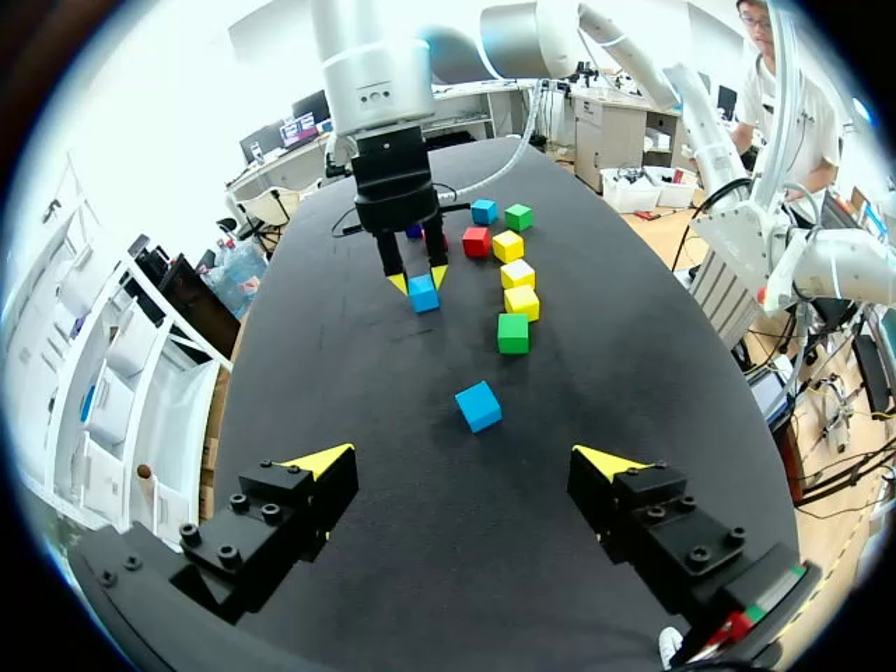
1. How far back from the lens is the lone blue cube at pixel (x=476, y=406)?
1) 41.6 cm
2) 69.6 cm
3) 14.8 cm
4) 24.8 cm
4
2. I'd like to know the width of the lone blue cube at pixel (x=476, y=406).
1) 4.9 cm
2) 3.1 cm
2
